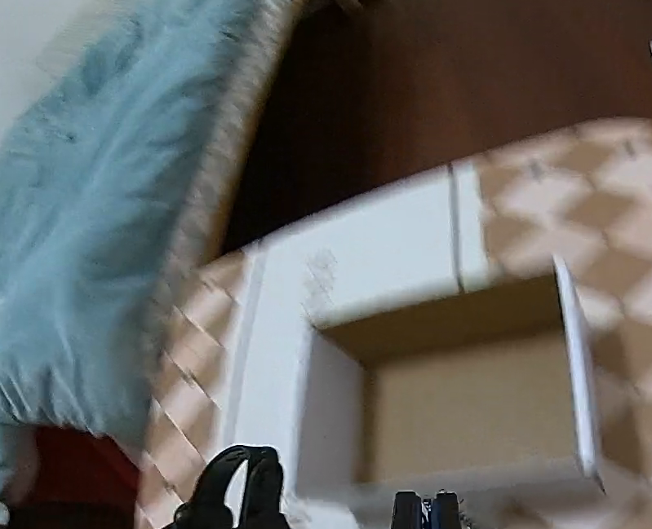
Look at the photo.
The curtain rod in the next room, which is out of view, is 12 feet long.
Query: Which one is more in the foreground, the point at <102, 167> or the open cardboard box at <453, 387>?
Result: I'd say the open cardboard box.
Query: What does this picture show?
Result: An empty, open cardboard box rests on a diamond-patterned surface beside puffy blue-green fabric, with black gripper parts at the bottom edge.
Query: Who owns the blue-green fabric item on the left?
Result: Can't tell from the photo.
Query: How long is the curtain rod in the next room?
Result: The curtain rod is 12 feet long.
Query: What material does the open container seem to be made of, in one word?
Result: Cardboard
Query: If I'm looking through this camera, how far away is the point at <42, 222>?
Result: Maybe 105.7 cm.
